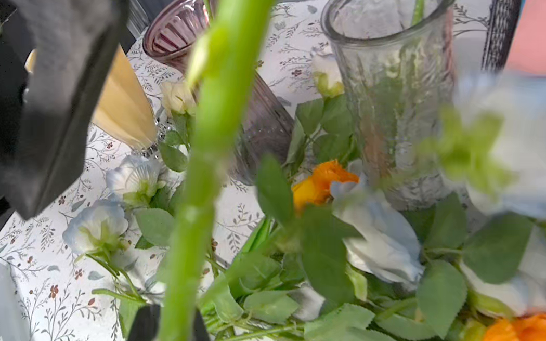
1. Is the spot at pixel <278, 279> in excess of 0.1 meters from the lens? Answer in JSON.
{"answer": true}
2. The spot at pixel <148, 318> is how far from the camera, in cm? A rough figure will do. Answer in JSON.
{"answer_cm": 9}
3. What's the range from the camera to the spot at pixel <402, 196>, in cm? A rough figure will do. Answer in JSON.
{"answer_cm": 37}
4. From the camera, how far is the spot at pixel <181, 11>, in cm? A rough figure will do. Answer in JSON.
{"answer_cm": 33}
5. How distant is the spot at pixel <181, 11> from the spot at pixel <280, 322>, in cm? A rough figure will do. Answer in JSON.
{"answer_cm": 29}
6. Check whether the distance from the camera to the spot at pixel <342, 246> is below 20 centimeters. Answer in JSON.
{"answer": false}
